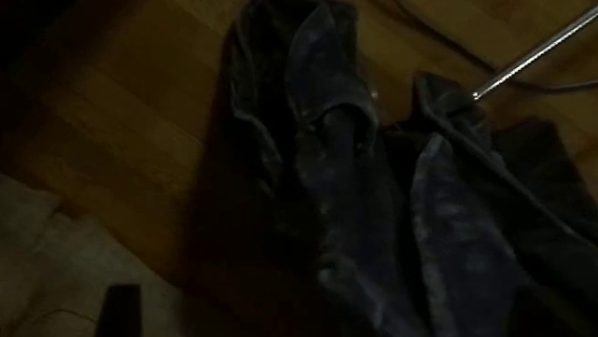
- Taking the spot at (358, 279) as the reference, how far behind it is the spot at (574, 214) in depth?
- 0.531 m.
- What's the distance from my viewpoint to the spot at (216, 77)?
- 1.122 m.
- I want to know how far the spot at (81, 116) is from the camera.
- 1.106 m.
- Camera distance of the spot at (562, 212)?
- 0.987 m.
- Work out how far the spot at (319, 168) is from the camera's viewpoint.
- 0.687 m.
